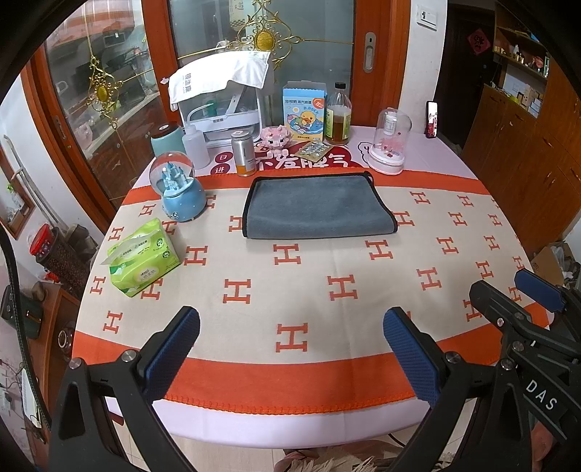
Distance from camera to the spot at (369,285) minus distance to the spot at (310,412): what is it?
About 11.4 cm further away.
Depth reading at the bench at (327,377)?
That's 27.3 cm.
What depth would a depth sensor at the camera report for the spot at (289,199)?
About 46.9 cm from the camera.
